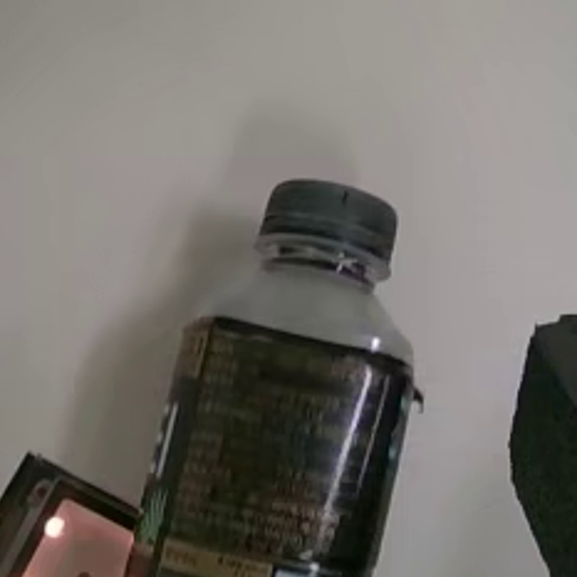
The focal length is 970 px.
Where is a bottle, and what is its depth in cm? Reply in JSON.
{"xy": [258, 536], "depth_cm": 23.9}
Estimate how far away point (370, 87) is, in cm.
33.8
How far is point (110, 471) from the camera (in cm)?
30.8
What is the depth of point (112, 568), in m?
0.301
